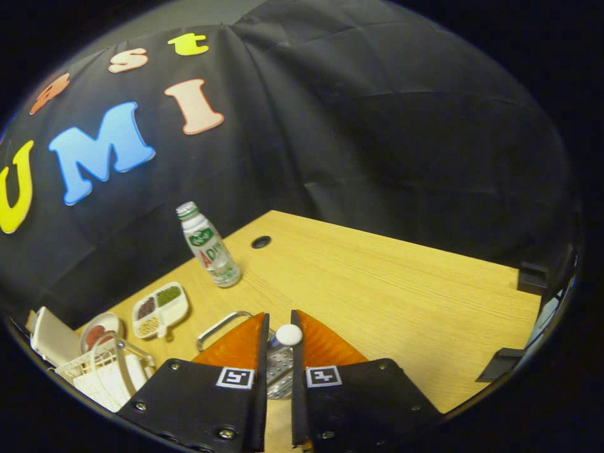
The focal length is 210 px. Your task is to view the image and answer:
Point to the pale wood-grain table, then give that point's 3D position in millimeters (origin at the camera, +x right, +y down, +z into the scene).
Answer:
[392, 296], at (142, 119, 278)

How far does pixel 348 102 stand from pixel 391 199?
44.0 centimetres

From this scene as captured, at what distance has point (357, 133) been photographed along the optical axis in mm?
656

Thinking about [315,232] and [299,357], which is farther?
[315,232]

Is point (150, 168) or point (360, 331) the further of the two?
point (150, 168)

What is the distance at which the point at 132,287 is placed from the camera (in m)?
0.498

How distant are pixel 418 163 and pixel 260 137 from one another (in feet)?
2.040

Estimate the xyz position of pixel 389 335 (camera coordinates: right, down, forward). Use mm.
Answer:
(119, 161, 218)

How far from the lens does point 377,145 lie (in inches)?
25.26

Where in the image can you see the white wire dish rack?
[109, 372]

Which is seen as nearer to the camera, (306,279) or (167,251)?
(306,279)

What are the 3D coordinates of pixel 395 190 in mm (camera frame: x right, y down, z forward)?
(348, -153, 702)

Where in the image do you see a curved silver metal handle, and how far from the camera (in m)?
[218,326], 0.293 m

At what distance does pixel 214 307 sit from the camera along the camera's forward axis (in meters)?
0.346

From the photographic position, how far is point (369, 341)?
0.218 meters

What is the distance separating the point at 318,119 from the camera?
694mm

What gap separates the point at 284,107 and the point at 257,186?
0.404 m

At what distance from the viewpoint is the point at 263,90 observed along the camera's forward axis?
68.7 cm

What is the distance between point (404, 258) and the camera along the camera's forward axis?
0.345 m

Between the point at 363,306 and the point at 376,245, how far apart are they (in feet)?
0.561

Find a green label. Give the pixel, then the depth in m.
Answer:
[202,238], 0.331 m
